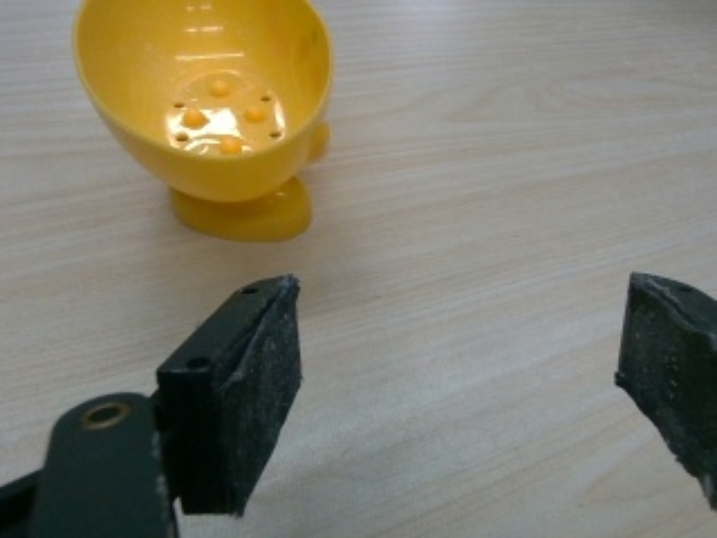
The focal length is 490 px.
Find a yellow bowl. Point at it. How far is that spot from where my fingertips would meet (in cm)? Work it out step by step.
Where the fingertips would meet: pixel (465, 301), depth ≈ 11.4 cm
Yellow bowl: pixel (205, 72), depth ≈ 18.9 cm
Ahead = object depth − fingertip depth = 18.9 − 11.4 = 7.5 cm
Right of the fingertips ≈ -9.5 cm
Down from the fingertips ≈ -8.4 cm
Straight-line distance = √(ahead² + right² + down²) = √(7.5² + (-9.5)² + (-8.4)²) = 14.7 cm
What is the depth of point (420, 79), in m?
0.266
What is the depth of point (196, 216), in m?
0.170
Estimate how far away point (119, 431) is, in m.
0.061
